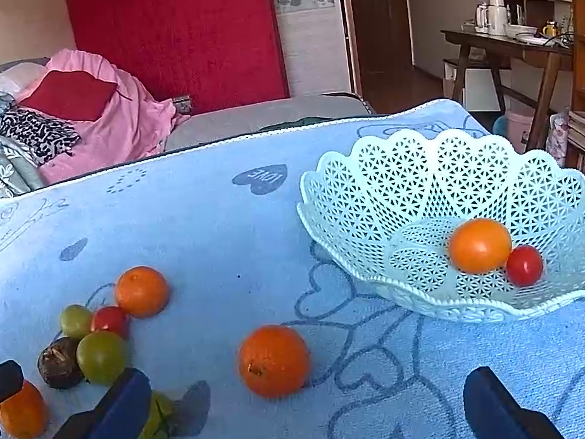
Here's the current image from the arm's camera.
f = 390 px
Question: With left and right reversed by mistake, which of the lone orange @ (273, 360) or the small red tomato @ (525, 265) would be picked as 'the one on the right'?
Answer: the lone orange

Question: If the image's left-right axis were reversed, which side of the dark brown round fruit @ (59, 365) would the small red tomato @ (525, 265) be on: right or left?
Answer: left

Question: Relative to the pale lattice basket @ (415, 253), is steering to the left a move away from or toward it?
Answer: away from

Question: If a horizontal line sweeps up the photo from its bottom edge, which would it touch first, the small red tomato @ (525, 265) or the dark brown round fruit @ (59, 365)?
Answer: the dark brown round fruit

